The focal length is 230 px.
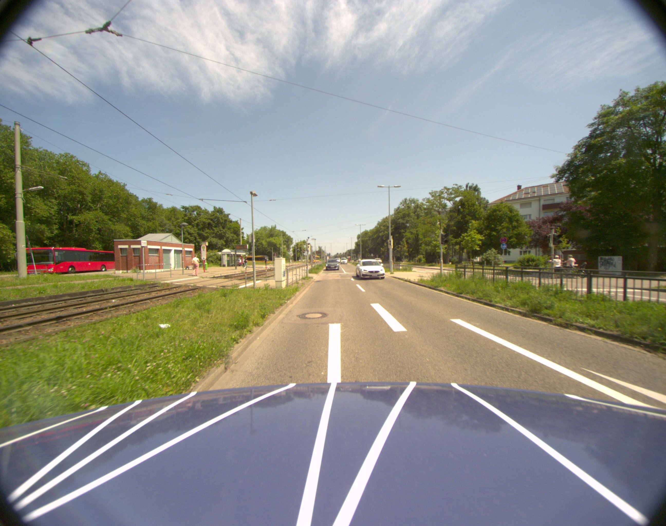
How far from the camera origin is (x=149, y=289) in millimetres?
12604

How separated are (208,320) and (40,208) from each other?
50784mm

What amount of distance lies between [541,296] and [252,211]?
10725 millimetres

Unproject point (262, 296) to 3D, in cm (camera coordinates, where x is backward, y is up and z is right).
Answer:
(-859, -112, -265)

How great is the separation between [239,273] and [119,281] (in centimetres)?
1137

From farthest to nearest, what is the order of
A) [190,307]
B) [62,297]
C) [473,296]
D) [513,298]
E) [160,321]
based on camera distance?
[62,297] > [473,296] > [513,298] > [190,307] > [160,321]

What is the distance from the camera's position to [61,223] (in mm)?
48748

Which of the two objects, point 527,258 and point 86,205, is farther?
point 86,205

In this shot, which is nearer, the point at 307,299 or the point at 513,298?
the point at 513,298

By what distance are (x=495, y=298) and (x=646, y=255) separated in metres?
21.1

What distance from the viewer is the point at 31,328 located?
209 inches

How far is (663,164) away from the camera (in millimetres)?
15629

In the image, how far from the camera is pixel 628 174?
16256 mm

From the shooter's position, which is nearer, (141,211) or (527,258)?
(527,258)

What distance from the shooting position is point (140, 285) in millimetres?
13027

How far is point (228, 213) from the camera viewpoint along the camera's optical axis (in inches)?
2440

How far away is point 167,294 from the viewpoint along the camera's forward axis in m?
11.4

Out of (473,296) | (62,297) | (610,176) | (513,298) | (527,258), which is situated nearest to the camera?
(513,298)

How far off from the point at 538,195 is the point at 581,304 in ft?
198

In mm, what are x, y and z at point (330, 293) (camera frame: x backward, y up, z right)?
(-10146, -1203, -156)

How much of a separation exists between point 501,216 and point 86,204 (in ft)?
260

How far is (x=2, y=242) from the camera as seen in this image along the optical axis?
92.6 feet

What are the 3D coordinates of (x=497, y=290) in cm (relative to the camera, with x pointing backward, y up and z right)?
(-825, -88, 576)
